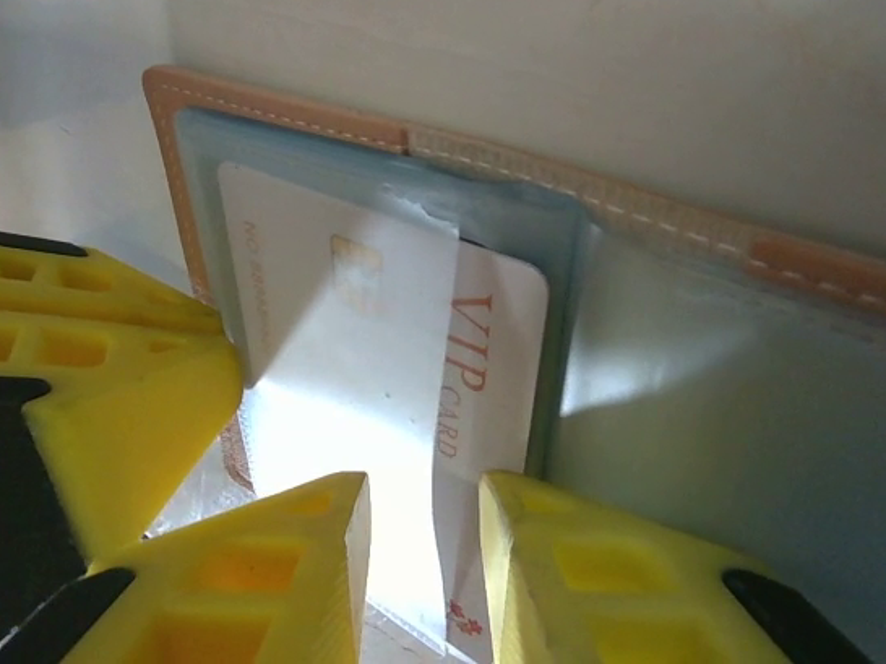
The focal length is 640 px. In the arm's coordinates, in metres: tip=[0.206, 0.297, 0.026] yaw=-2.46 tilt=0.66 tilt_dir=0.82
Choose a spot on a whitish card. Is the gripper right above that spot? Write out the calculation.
Whitish card: at (326, 372)
Where the gripper would land: (449, 481)
Gap right in the picture: about -0.025 m
Gap up in the picture: about 0.009 m
Picture right, in the arm's axes = (cos(yaw), sin(yaw)) = (cos(-2.46), sin(-2.46)) = (-0.777, -0.630)
Picture up, in the arm's axes = (-sin(yaw), cos(yaw)) = (0.630, -0.777)
Move = gap right * picture right + gap up * picture up = -0.025 * (-0.777, -0.630) + 0.009 * (0.630, -0.777) = (0.025, 0.009) m
Target = tip + move = (0.206, 0.297) + (0.025, 0.009) = (0.231, 0.306) m
Length of the move = sqrt(0.025^2 + 0.009^2) = 0.027 m
Lined up (within 0.02 m)? 0.027 >= 0.02, so no
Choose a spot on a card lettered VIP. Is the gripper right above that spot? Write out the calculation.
Card lettered VIP: at (497, 323)
Where the gripper would land: (449, 481)
Gap right in the picture: about 0.006 m
Gap up in the picture: about 0.031 m
Picture right, in the arm's axes = (cos(yaw), sin(yaw)) = (cos(-2.46), sin(-2.46)) = (-0.777, -0.630)
Picture up, in the arm's axes = (-sin(yaw), cos(yaw)) = (0.630, -0.777)
Move = gap right * picture right + gap up * picture up = 0.006 * (-0.777, -0.630) + 0.031 * (0.630, -0.777) = (0.015, -0.028) m
Target = tip + move = (0.206, 0.297) + (0.015, -0.028) = (0.221, 0.269) m
Length of the move = sqrt(0.015^2 + (-0.028)^2) = 0.032 m
Lined up (within 0.02 m)? 0.032 >= 0.02, so no
